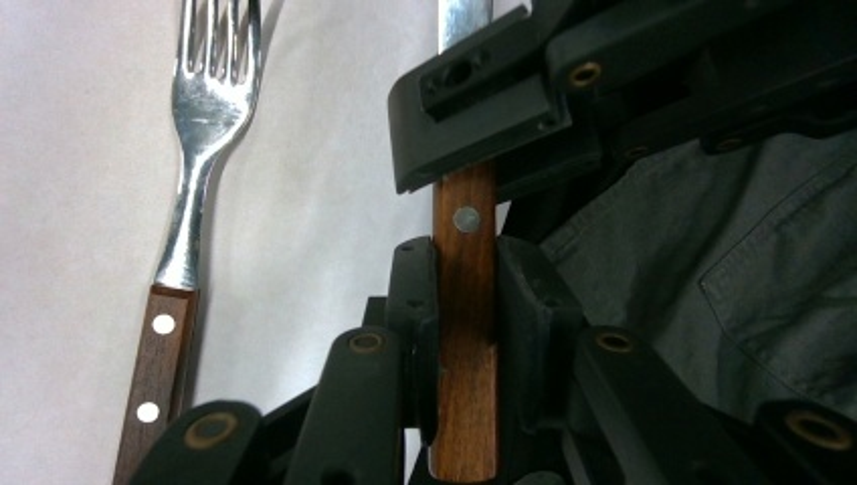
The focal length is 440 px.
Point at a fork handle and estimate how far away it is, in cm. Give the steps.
Position in the image: (156, 395)
Endpoints: (131, 383), (182, 393)
Span in the image = sqrt((182 - 131)**2 + (393 - 383)**2) = 52 px
True span ~ 1.5 cm
Depth = focal length * true span / span in the image = 440 * 1.5 / 52 = 12.7 cm
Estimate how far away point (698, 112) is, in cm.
9.2
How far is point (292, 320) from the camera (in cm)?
14.5
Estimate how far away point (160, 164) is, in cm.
13.5
